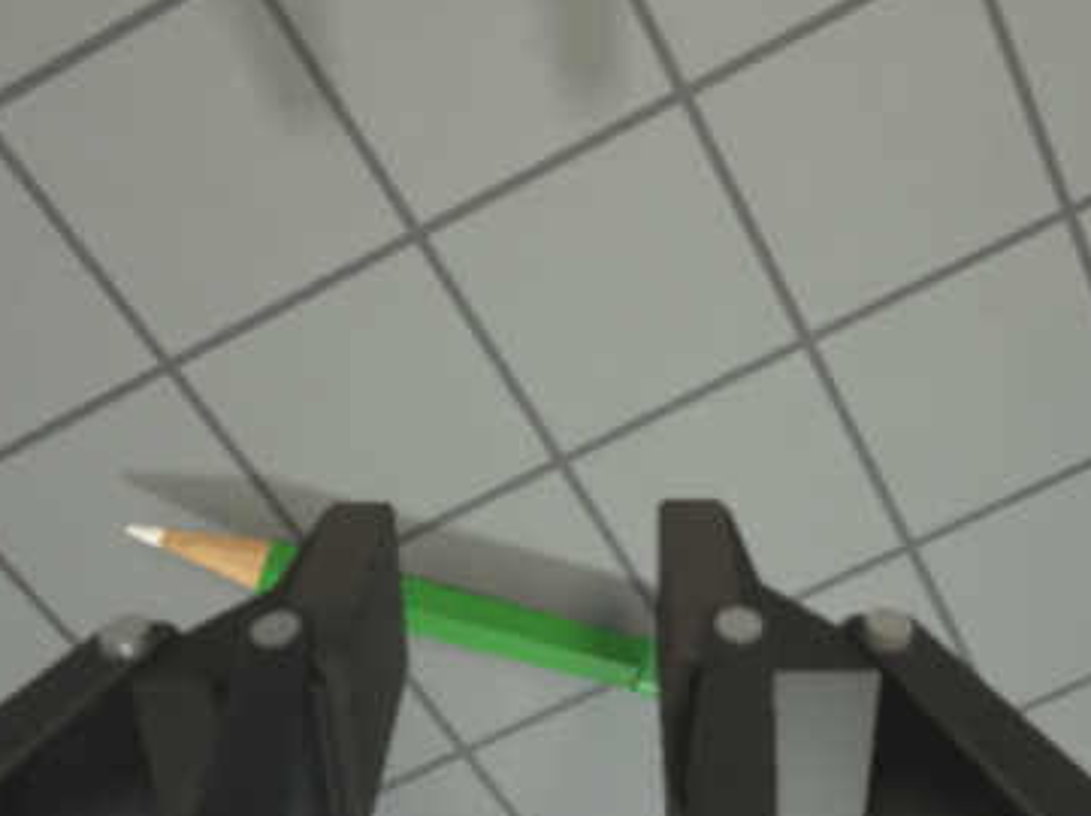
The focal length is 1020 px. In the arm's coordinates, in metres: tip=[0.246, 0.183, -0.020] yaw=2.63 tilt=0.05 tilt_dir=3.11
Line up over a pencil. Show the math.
Pencil: pixel (448, 615)
Going straight down, the gripper lands at: (536, 419)
Gap right in the picture ≈ -0.016 m
Gap up in the picture ≈ -0.033 m
Picture right, in the arm's axes = (cos(yaw), sin(yaw)) = (cos(2.63), sin(2.63)) = (-0.872, 0.490)
Picture up, in the arm's axes = (-sin(yaw), cos(yaw)) = (-0.490, -0.872)
Move = gap right × picture right + gap up × picture up = -0.016 × (-0.872, 0.490) + (-0.033) × (-0.490, -0.872) = (0.030, 0.021) m
Goal = tip + move = (0.246, 0.183) + (0.030, 0.021) = (0.276, 0.204) m
Distance to move = √(0.030² + 0.021²) = 0.037 m
Lined up before the move (within 0.02 m)? 0.037 ≥ 0.02, so no
